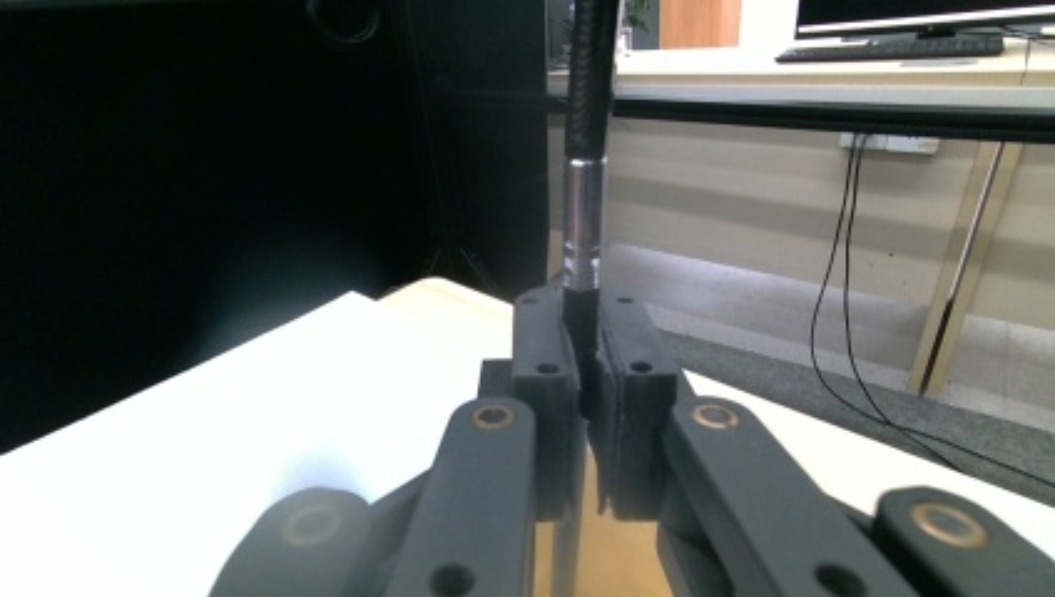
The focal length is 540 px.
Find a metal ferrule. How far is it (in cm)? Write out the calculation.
Position in the image: (583, 170)
Edge pixels: (580, 290), (586, 161)
Apparent size = sqrt((586 - 580)^2 + (290 - 161)^2) = 129 px
True size: about 2.1 cm
Depth = focal length * true size / apparent size = 540 * 2.1 / 129 = 8.8 cm
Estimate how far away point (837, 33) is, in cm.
137.1
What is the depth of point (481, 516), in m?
0.053
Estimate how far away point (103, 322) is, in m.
0.954
